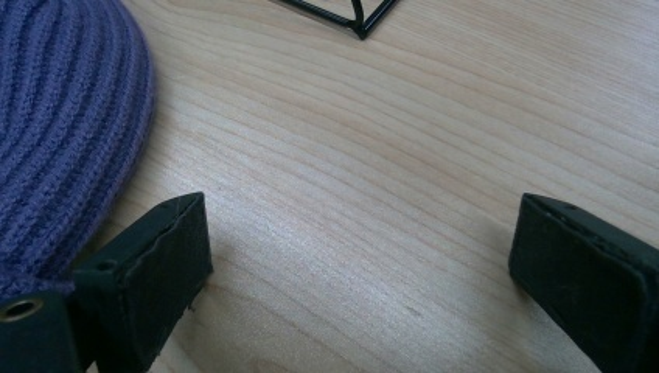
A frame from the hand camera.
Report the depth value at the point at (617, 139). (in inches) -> 4.6 inches
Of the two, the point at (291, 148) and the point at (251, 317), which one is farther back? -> the point at (291, 148)
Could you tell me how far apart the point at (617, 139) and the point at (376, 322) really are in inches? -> 4.2 inches
